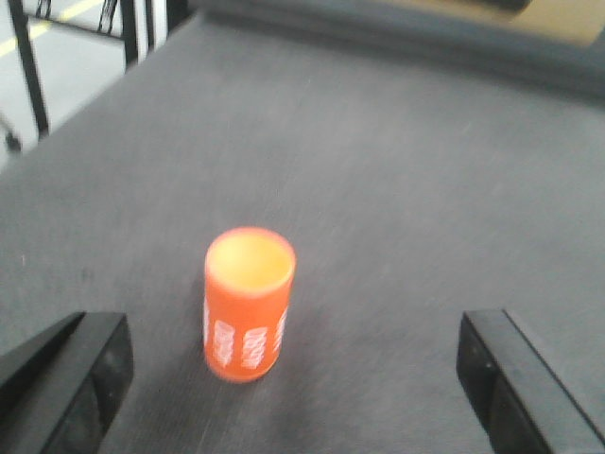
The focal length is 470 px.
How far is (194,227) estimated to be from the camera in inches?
14.31

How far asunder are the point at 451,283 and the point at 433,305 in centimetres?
2.9

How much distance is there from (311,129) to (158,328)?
0.918ft

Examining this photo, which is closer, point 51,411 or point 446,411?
point 51,411

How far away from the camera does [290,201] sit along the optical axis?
40.3 cm

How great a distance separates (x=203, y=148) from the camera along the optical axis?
1.465 feet

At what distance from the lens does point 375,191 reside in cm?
43.1

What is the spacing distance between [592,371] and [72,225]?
1.244 ft

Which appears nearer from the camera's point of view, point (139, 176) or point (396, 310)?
point (396, 310)

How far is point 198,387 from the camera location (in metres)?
0.27

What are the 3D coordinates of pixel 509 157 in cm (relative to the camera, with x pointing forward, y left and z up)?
(50.8, -23.6, 5.3)

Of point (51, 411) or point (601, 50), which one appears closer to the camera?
point (51, 411)

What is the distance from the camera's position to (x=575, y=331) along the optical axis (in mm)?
339

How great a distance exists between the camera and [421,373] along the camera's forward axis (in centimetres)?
29.6

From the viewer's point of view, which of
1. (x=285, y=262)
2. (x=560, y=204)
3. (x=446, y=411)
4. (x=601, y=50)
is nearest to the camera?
(x=285, y=262)

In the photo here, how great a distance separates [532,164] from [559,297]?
0.19 m

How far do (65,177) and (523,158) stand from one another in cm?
45.6

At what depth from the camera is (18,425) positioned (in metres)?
0.08

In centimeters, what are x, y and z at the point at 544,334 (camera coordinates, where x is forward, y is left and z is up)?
(33.6, -18.1, -9.1)

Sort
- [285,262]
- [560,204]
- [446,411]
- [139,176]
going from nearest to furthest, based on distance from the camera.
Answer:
[285,262]
[446,411]
[139,176]
[560,204]

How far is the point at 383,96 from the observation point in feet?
1.89

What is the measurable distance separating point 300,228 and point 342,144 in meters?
0.14

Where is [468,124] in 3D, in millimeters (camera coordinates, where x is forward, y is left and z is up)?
(552, -208, 96)
